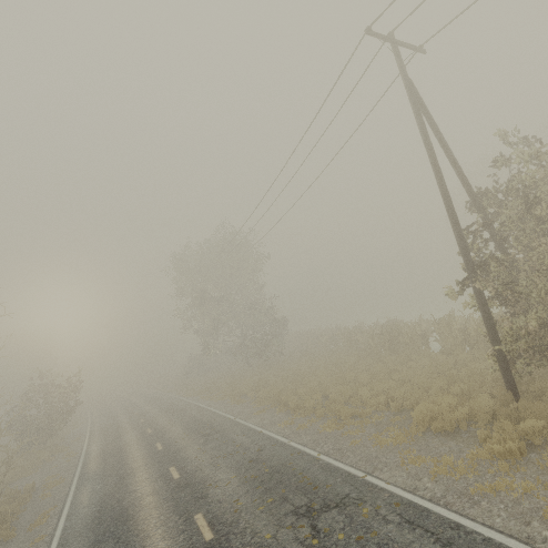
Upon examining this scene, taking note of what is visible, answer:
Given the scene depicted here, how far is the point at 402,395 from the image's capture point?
13425 mm

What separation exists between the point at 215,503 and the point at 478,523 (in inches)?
261

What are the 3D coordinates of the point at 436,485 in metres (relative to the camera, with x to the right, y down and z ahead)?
(3.55, 4.59, 7.60)

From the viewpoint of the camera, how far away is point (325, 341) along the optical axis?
104 feet

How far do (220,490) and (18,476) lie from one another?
19417mm

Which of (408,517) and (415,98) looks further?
(415,98)

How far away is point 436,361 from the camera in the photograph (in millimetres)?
15598

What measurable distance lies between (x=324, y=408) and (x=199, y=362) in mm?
33805

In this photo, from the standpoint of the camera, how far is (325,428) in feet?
42.5

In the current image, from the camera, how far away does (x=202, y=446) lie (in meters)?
15.4

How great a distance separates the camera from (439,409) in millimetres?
10267

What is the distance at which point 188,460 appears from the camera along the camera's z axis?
46.4 feet

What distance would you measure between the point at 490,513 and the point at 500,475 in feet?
4.05

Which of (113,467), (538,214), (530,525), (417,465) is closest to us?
(530,525)

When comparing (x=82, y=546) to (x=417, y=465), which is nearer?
(x=417, y=465)

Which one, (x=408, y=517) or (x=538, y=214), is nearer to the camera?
(x=408, y=517)

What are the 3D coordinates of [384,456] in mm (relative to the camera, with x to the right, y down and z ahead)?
(3050, 4996, 9669)

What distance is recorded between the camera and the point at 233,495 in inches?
392

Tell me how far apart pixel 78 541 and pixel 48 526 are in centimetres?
365

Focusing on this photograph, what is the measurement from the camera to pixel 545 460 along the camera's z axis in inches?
280

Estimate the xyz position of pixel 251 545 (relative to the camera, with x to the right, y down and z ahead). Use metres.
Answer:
(-0.43, 5.54, 7.47)

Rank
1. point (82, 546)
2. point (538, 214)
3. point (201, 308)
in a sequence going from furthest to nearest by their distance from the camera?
point (201, 308), point (82, 546), point (538, 214)

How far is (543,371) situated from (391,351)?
1014cm
